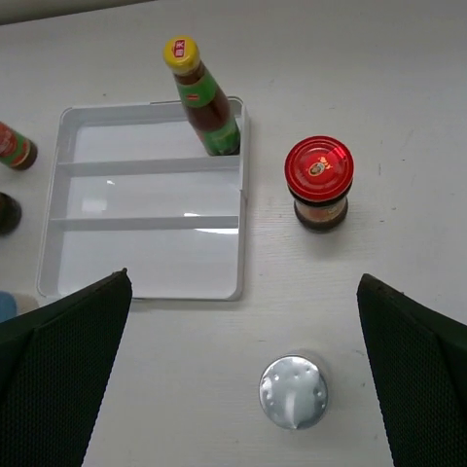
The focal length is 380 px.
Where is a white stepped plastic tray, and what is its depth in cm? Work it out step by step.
Pixel: (152, 206)
Opposite edges: (142, 298), (145, 104)
Size in the image = √((145 − 142)² + (298 − 104)²) = 194 px
Actual size ≈ 26.8 cm
Distance from the camera = focal length × actual size / size in the image = 380 × 26.8 / 194 = 52.5 cm
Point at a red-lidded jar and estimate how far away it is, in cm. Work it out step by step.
Pixel: (320, 162)
Opposite edges: (287, 183), (351, 183)
Size in the image = 351 − 287 = 64 px
Actual size ≈ 6.0 cm
Distance from the camera = focal length × actual size / size in the image = 380 × 6.0 / 64 = 35.6 cm
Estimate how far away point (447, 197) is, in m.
0.467
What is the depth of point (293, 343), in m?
0.459
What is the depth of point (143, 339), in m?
0.493
